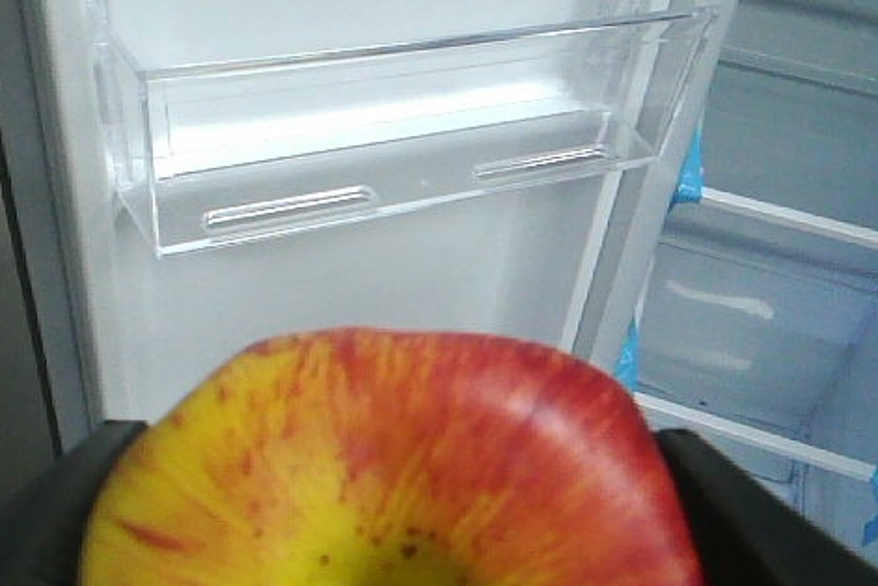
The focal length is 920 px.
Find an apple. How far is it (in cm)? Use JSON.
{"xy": [383, 534], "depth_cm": 9.0}
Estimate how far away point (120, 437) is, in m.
0.104
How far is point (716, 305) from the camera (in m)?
1.256
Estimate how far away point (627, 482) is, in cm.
9.1
